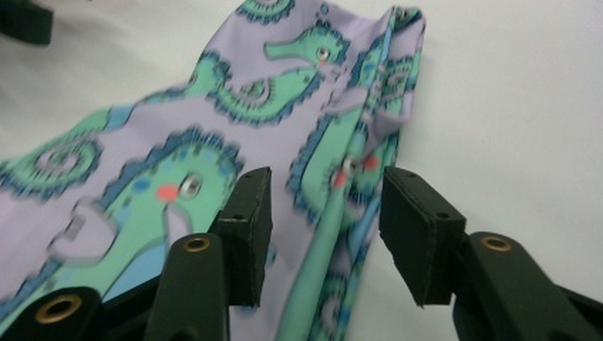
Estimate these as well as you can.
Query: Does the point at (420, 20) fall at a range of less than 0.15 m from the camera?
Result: No.
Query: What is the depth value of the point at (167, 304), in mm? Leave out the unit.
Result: 51
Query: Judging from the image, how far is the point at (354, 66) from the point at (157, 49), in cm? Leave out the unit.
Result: 14.8
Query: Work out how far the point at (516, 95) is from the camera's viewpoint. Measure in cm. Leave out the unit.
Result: 18.9
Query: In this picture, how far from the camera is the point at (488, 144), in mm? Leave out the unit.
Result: 169
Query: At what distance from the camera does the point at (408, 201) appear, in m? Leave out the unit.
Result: 0.081
